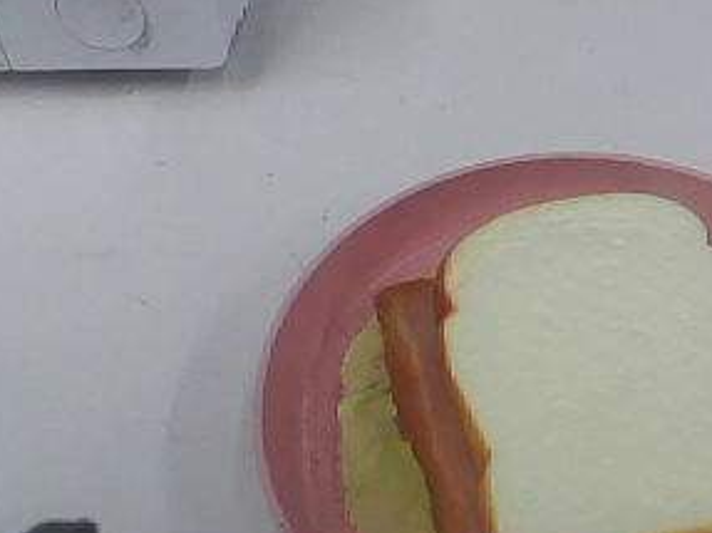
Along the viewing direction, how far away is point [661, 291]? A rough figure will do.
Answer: Approximately 0.38 m.
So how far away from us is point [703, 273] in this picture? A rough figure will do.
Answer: Approximately 0.39 m.
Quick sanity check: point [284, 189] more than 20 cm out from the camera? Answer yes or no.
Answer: Yes.
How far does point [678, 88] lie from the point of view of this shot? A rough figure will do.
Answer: Approximately 0.52 m.
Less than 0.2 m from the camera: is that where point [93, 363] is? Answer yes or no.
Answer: No.
